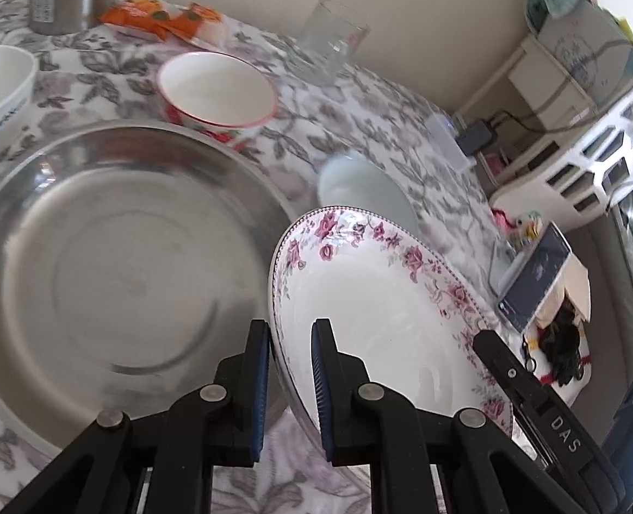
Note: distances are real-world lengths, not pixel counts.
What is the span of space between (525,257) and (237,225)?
39.6 centimetres

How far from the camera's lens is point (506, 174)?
22.57 inches

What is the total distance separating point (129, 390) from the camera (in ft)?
0.528

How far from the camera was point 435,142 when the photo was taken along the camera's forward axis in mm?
544

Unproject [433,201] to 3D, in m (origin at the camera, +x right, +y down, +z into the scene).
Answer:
(0.166, -0.076, 0.446)

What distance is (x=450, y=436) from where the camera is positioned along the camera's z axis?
0.070 meters

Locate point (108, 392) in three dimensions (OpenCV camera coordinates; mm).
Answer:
(-117, 80, 154)

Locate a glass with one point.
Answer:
(331, 39)

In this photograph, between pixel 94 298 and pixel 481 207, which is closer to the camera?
pixel 94 298

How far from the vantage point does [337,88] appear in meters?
0.462

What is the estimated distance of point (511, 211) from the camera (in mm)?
569

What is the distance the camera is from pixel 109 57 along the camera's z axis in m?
0.269

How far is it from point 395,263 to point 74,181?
23.8cm

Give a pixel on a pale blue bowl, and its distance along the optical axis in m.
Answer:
(364, 191), 0.328 m

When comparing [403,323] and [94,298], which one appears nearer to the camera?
[94,298]

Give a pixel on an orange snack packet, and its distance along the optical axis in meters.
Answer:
(163, 17), 0.307 meters

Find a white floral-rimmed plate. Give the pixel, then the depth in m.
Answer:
(375, 300), 0.210 m

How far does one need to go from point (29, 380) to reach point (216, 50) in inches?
16.11

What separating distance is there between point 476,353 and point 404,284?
70 millimetres

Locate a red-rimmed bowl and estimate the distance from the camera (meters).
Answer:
[217,93], 0.308 meters

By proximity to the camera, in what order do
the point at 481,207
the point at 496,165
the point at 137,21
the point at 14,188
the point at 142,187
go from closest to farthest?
the point at 14,188
the point at 142,187
the point at 137,21
the point at 481,207
the point at 496,165

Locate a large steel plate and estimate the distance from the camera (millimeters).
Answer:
(114, 273), 187 millimeters

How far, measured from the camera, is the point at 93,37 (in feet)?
0.926
